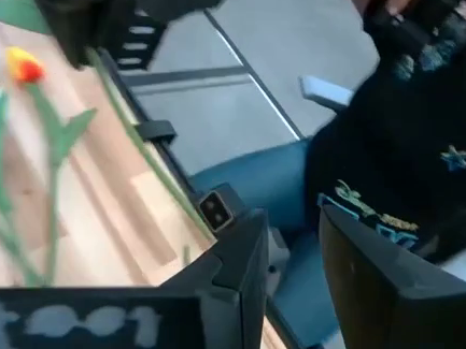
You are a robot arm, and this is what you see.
Input: For alignment with the orange tulip, what lateral step should the arm take? A rough figure will do.
Output: 30 cm left
Input: How far away along the pointing direction is the orange tulip from the gripper fingertips? A rough figure will do.
Output: 33 cm
Input: Which one, up or down in the camera frame, makes the tool point straight at the orange tulip?
Output: up
